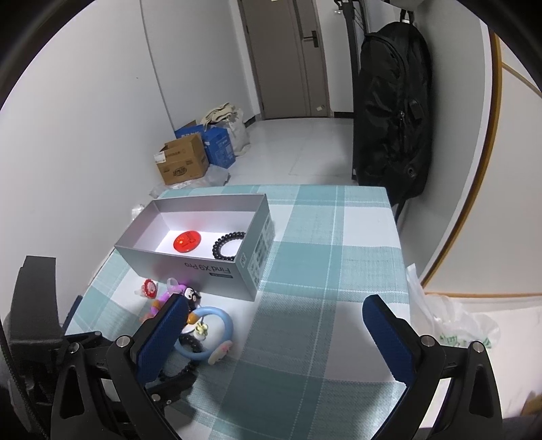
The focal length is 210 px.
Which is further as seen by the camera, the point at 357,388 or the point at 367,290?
the point at 367,290

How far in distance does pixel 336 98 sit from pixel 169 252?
234.8 centimetres

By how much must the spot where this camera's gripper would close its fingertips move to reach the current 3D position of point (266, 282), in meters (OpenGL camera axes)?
(-0.011, -0.013, -0.084)

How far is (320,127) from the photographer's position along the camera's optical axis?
1817 millimetres

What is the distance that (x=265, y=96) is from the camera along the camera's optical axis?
2067 mm

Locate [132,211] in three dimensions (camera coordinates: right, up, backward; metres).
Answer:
(-0.769, 0.128, -0.924)

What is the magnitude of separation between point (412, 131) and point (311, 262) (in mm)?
326

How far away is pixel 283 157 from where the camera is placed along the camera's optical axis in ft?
4.59

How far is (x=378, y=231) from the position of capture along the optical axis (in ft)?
0.77

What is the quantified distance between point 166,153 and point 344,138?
1339mm

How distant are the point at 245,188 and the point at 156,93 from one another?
3.877ft

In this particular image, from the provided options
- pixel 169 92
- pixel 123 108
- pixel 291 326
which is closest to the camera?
pixel 291 326

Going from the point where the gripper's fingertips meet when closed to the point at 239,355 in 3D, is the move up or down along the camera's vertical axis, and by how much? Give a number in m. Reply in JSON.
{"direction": "down", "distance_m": 0.069}

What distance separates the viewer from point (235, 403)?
12.6cm

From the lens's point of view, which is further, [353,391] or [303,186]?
[303,186]

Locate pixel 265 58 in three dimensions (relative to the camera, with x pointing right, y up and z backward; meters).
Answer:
(-0.125, 1.970, -1.699)

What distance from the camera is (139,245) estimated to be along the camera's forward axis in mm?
246

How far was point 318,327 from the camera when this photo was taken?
16.9cm

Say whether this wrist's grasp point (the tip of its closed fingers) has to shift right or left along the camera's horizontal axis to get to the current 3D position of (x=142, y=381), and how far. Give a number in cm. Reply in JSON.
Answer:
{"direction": "left", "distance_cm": 5.0}

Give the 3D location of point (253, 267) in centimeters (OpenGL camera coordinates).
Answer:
(-2.1, -3.1, -19.6)

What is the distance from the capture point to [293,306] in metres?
0.19

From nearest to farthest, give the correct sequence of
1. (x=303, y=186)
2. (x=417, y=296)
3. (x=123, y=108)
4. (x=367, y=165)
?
1. (x=303, y=186)
2. (x=417, y=296)
3. (x=367, y=165)
4. (x=123, y=108)

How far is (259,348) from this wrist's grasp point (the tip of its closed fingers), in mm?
72

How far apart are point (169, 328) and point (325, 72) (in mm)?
2447

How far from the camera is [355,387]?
0.402 ft

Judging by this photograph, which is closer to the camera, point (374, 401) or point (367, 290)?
point (374, 401)

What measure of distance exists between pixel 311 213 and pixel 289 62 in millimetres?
2318
